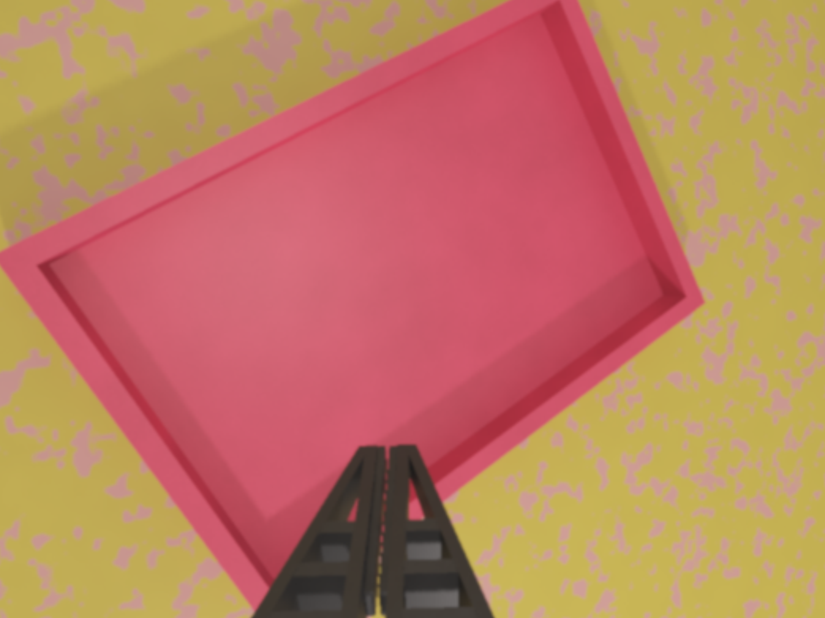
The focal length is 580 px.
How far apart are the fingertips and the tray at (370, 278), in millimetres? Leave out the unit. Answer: 89
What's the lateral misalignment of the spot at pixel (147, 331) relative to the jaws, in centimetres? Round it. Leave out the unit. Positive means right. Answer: -8
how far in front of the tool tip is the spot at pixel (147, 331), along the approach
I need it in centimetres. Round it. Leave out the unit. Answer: 6
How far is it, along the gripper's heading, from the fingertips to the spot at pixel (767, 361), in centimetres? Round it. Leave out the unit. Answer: 13
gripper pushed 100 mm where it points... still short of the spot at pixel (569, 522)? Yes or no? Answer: No.
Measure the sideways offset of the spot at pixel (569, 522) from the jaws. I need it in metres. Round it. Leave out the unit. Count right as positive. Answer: 0.07
